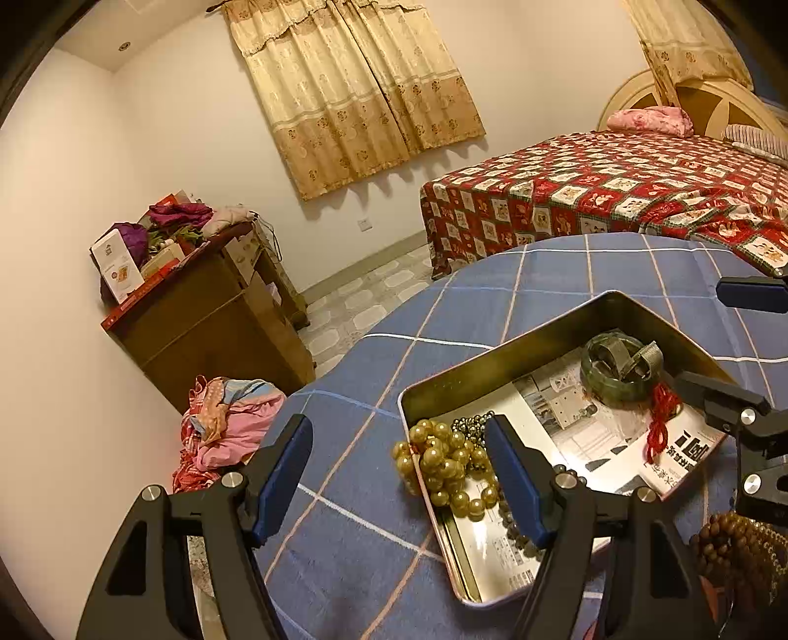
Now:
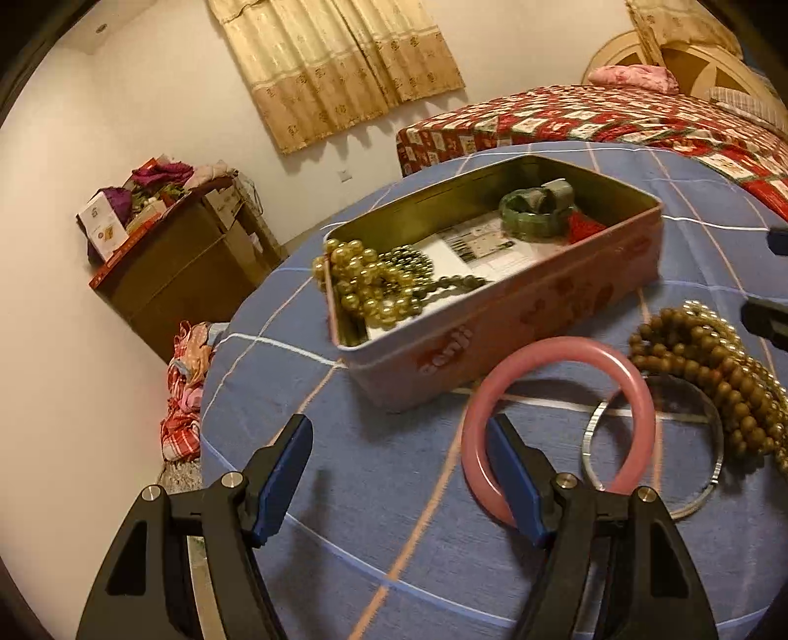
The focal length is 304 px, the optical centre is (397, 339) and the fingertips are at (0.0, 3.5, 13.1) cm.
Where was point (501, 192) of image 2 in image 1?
[581, 332]
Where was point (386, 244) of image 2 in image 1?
[461, 396]
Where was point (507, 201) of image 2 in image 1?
[589, 350]
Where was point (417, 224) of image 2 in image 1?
[492, 368]
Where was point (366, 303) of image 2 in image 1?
[455, 497]
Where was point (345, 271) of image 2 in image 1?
[439, 472]
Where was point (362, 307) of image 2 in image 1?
[451, 500]
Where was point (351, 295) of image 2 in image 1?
[441, 491]
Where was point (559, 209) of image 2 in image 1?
[647, 377]
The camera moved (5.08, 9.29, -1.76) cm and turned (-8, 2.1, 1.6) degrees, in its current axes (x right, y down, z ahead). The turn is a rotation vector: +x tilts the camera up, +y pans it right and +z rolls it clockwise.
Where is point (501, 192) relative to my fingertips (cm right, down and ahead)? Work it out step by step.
Match in image 1: (581, 332)
Lens distortion: too large to triangulate
Estimated depth ≈ 24.1 cm
Right of the camera ≈ 9.5 cm
Down from the camera ≈ -13.3 cm
Offset = (right, down, depth) - fingertips = (9.5, -13.3, 24.1) - (0.0, 3.5, 13.1) = (9.5, -16.8, 11.0) cm
Between the fingers? no
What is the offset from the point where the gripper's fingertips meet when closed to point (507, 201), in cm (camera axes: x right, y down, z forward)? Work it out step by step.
Match in image 1: (589, 350)
Lens distortion: too large to triangulate
Estimated depth ≈ 22.6 cm
Right of the camera ≈ 9.3 cm
Down from the camera ≈ -11.7 cm
Offset = (right, down, depth) - fingertips = (9.3, -11.7, 22.6) - (0.0, 3.5, 13.1) = (9.3, -15.2, 9.5) cm
Between the fingers? no
